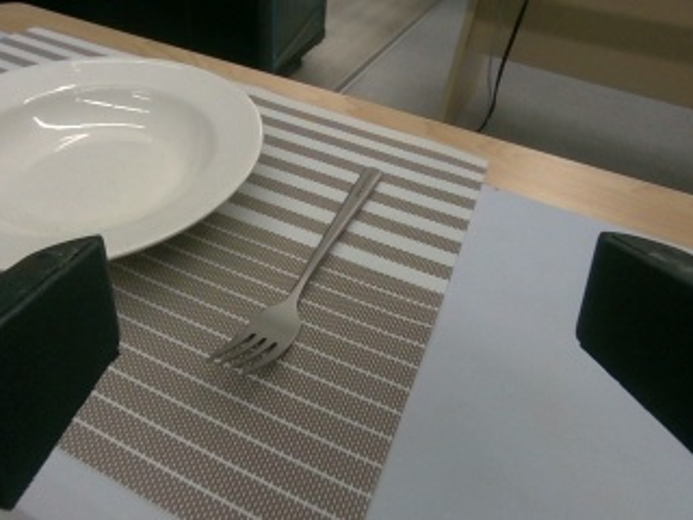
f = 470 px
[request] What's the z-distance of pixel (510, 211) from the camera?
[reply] 318 millimeters
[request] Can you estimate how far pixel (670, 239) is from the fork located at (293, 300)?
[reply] 257 millimeters
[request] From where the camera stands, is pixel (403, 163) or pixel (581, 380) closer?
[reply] pixel (581, 380)
